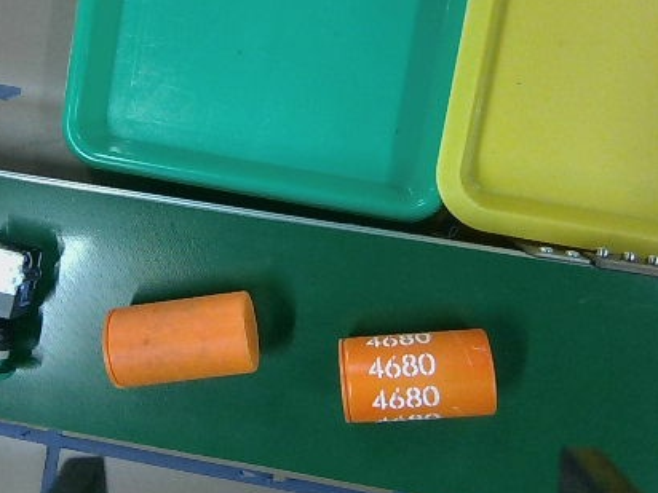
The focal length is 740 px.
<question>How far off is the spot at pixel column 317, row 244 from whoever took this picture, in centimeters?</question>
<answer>42.8</answer>
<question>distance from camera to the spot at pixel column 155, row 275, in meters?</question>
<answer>0.433</answer>
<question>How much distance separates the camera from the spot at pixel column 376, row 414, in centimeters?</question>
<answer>41.3</answer>
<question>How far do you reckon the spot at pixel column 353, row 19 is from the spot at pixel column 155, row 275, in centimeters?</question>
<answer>20.6</answer>
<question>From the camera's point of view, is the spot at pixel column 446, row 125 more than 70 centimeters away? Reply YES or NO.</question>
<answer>NO</answer>
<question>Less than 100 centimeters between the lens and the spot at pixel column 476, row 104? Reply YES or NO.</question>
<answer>YES</answer>
